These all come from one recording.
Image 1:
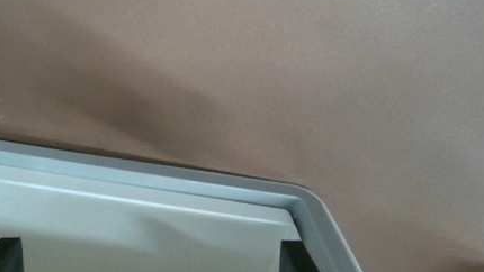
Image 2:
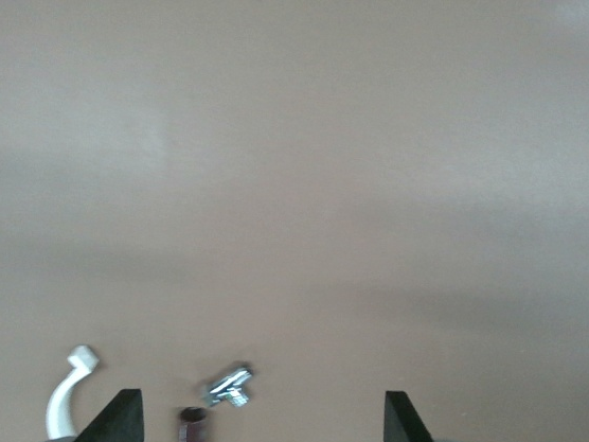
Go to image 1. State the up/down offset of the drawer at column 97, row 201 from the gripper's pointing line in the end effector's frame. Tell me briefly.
0.5 inches up relative to the gripper axis.
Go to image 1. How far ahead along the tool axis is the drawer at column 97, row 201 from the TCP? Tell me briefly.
1.6 inches along the approach axis.
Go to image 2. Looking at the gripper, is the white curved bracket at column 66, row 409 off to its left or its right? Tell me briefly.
Should be left.
